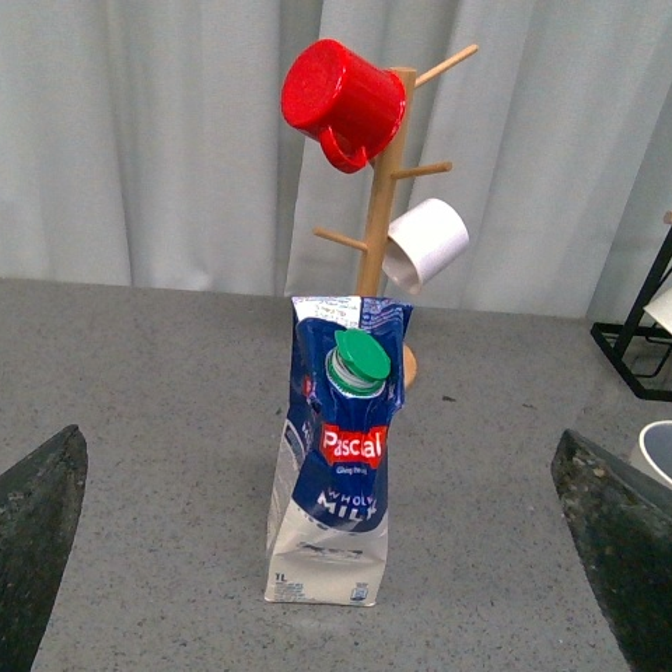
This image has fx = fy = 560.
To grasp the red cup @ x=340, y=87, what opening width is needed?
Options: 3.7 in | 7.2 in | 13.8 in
3.7 in
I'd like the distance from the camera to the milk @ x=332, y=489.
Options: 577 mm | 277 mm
277 mm
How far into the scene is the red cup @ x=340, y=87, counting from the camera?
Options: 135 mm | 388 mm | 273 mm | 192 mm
388 mm
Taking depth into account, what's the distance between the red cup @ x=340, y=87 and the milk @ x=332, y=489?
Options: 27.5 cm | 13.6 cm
27.5 cm
